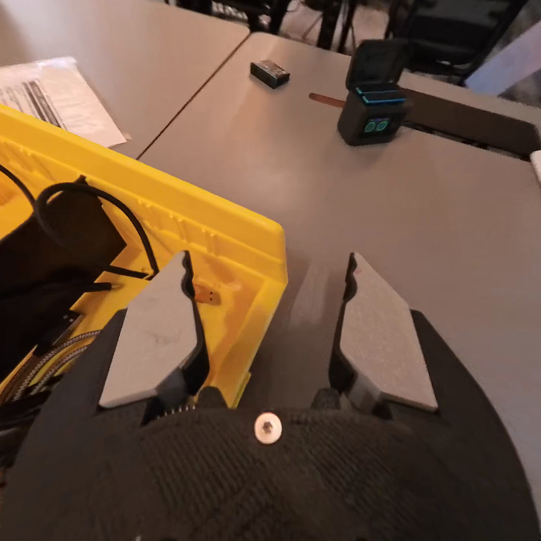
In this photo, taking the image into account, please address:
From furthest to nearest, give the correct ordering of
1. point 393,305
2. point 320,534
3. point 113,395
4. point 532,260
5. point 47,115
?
point 47,115 > point 532,260 > point 393,305 > point 113,395 > point 320,534

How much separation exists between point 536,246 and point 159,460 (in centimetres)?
40.2

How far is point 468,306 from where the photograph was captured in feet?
0.726

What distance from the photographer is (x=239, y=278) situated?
174 mm

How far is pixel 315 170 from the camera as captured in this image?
28.7cm

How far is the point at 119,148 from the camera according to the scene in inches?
10.65

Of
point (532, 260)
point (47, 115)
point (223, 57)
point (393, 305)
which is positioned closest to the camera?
point (393, 305)

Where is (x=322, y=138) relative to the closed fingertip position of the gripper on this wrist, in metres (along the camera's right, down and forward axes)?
(0.073, -0.168, 0.164)

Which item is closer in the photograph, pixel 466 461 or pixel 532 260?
pixel 466 461

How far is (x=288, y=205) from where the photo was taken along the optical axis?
258mm

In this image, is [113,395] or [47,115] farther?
[47,115]

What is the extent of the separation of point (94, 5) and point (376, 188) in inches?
24.20

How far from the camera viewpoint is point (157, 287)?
97 mm

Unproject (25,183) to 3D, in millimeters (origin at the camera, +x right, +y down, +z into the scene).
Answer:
(-203, -73, 188)

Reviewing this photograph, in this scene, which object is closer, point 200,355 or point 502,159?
point 200,355

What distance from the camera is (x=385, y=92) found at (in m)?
0.283

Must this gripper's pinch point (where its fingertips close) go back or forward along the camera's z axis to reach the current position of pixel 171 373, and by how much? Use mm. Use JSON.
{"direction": "back", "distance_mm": 88}

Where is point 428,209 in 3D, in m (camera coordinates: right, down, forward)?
(0.192, -0.074, 0.275)

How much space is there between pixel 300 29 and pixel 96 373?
3.211 m

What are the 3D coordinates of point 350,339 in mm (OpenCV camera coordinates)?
(26, 23, 75)

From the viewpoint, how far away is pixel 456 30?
1.173 metres

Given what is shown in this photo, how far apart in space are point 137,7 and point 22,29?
0.195 m

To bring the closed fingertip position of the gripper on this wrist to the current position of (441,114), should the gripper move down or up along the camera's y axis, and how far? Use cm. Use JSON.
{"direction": "up", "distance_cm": 24.0}

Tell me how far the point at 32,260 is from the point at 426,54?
1.938 metres

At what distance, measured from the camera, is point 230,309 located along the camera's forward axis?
0.637ft

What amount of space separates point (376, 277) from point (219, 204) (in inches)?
3.45

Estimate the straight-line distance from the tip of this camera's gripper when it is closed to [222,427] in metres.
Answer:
0.114
